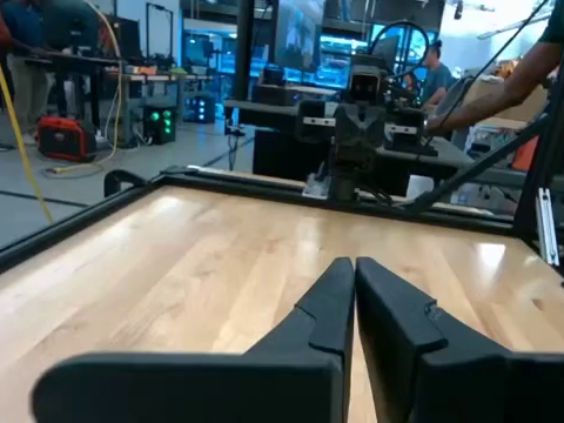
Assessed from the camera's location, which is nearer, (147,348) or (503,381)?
(503,381)

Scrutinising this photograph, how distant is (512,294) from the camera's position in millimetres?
480

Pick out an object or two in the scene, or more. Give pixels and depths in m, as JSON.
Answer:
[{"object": "table", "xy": [175, 282], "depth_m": 0.451}]

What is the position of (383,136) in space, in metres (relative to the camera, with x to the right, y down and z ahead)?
(0.153, -0.112, 0.559)

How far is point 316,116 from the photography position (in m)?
0.60

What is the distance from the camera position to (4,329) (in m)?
0.36

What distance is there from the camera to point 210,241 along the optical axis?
22.10 inches

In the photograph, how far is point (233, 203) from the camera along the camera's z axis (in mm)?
716

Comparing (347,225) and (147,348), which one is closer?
(147,348)

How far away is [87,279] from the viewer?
1.456ft

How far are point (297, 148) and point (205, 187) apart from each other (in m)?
0.51

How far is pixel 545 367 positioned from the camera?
0.03 m

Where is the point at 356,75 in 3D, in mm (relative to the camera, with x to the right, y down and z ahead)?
(115, -208, 575)

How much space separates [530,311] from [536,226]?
0.31 meters

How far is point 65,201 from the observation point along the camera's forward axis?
9.785 ft

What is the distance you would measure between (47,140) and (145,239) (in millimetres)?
4132

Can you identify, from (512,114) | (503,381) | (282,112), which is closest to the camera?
(503,381)

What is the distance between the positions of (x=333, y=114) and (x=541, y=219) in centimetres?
42.8
